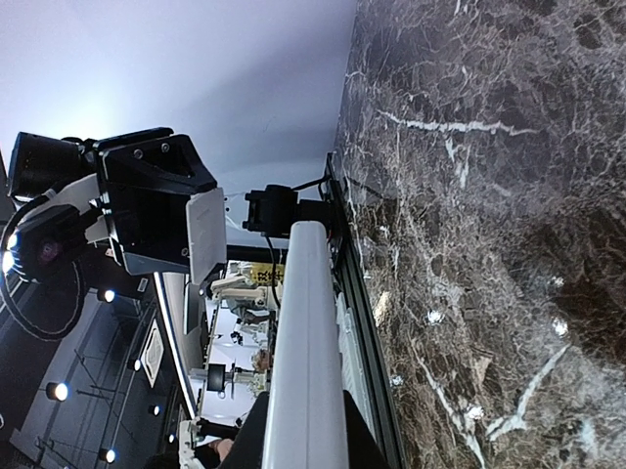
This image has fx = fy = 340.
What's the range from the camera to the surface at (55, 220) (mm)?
About 166 millimetres.
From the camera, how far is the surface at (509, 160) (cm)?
It's 14.9 centimetres away.
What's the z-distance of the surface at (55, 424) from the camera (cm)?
Close to 272.8 centimetres.
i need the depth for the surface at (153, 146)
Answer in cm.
Roughly 20.6 centimetres from the viewpoint.
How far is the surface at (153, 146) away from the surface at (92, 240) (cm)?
The distance is about 8.0 centimetres.
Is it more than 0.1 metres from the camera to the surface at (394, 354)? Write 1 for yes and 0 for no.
1
